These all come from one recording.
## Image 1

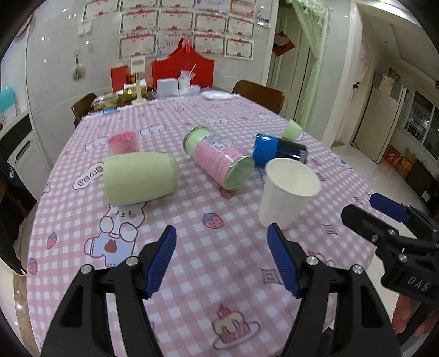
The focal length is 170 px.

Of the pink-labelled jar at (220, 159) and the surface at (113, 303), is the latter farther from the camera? no
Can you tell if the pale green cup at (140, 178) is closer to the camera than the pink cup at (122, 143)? yes
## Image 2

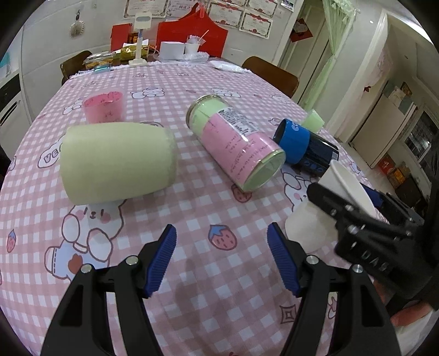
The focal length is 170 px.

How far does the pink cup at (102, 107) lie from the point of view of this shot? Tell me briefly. Estimated at 15.2 cm.
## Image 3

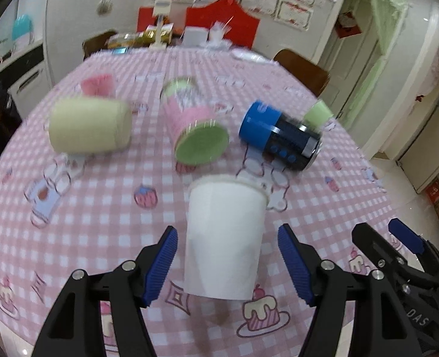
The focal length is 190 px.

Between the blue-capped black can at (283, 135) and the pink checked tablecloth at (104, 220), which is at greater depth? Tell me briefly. Looks like the blue-capped black can.
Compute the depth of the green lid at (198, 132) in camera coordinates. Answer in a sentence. That's 19.2 cm.
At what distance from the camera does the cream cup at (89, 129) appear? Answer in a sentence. Its depth is about 17.4 cm.
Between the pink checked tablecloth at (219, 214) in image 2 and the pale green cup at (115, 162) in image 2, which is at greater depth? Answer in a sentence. It's the pink checked tablecloth.
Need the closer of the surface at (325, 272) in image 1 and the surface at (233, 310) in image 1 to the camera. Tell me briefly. The surface at (325, 272) in image 1.
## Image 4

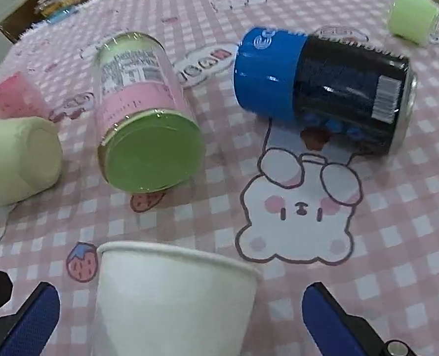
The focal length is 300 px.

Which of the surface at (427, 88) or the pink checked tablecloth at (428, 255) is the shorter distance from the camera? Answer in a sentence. It's the pink checked tablecloth at (428, 255).
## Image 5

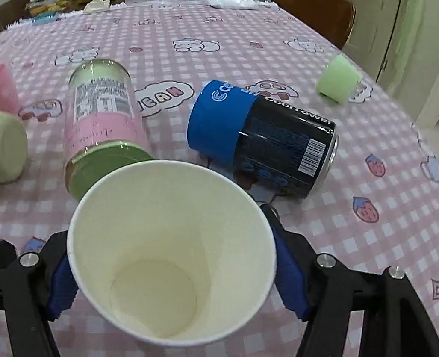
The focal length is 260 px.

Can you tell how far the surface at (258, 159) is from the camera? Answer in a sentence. It's 19.1 cm away.
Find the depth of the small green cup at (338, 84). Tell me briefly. 29.5 cm, roughly.
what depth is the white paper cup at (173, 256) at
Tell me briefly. Somewhere near 13.8 cm.
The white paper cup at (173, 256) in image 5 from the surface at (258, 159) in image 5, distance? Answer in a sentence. My estimate is 9.3 cm.
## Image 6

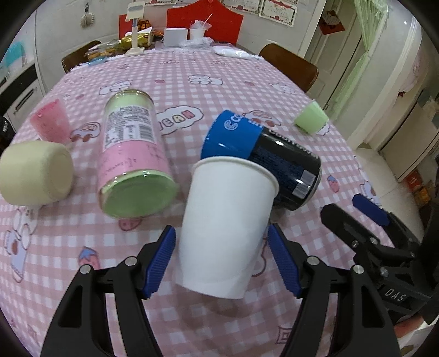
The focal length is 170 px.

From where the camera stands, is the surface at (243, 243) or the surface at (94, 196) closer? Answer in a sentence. That would be the surface at (243, 243).
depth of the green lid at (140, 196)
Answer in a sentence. It's about 11.6 cm away.
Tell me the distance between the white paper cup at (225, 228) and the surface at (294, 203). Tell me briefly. Around 8.0 cm.
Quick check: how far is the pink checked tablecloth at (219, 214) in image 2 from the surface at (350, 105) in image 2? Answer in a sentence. It's about 240.1 cm.
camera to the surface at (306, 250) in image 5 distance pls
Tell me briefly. Close to 8.9 cm.
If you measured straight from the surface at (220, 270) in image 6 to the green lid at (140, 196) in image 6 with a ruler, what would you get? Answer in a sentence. My estimate is 7.7 cm.
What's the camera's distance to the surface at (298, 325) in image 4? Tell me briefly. Roughly 13.8 cm from the viewpoint.
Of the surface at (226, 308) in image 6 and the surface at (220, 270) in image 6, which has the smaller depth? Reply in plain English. The surface at (220, 270) in image 6, by the look of it.
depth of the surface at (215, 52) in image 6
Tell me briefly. About 49.2 cm.
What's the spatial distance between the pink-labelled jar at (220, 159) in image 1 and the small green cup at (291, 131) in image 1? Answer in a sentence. I'd say 30.2 cm.
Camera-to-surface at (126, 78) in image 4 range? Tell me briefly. Roughly 18.1 cm.
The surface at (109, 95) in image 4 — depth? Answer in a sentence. The camera is 17.7 cm from the surface at (109, 95) in image 4.
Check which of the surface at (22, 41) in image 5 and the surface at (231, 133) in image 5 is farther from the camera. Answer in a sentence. The farther one is the surface at (22, 41) in image 5.
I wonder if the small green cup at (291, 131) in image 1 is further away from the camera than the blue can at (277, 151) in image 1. yes
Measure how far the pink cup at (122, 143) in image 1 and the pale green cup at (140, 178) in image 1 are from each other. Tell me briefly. Just about 10.8 cm.
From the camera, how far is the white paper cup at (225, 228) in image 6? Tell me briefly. Depth: 9.9 cm.
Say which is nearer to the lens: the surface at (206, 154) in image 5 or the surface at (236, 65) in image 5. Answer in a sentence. The closer one is the surface at (206, 154) in image 5.
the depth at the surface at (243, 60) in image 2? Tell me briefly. About 111.4 cm from the camera.
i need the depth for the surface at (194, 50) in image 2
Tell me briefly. Looks like 62.1 cm.
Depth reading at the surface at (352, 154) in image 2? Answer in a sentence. I'd say 237.4 cm.
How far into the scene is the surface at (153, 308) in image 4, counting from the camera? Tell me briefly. Around 9.4 cm.
